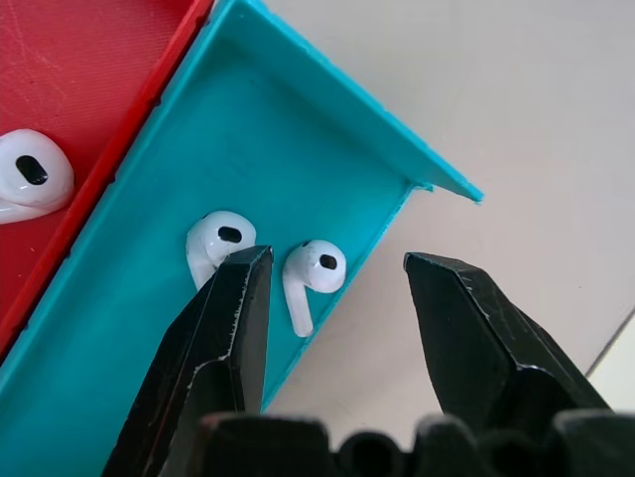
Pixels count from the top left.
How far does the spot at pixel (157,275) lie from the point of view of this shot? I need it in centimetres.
About 11.0cm from the camera.

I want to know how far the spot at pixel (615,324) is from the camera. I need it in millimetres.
182mm, roughly.

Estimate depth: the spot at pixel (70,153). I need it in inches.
Around 3.7in.

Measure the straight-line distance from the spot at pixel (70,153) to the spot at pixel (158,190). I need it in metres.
Around 0.022m, point to point.

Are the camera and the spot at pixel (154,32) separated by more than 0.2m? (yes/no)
No

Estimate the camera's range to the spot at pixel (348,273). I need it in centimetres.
12.9cm or so.

